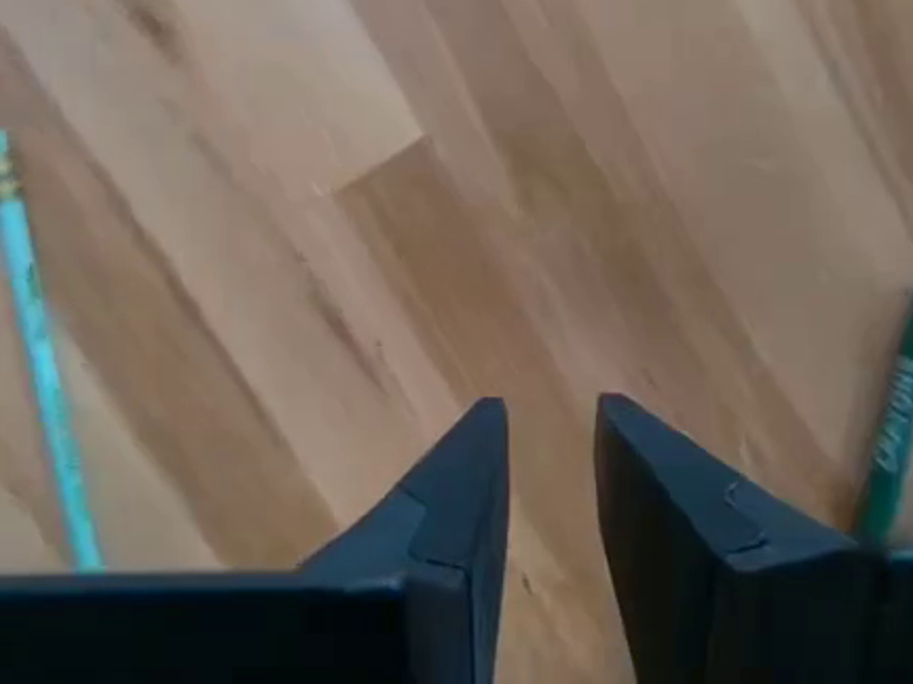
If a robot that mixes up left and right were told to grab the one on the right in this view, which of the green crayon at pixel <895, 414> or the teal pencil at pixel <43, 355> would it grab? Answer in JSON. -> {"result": "the teal pencil"}
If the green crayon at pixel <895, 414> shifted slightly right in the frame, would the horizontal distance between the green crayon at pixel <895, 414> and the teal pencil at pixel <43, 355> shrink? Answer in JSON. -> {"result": "no"}
